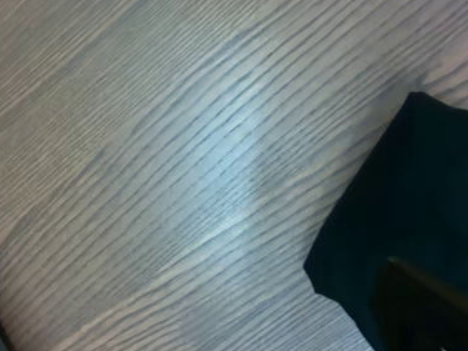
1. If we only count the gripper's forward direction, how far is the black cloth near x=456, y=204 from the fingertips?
Approximately 161mm.
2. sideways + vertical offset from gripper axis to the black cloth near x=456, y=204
188mm right / 91mm down.
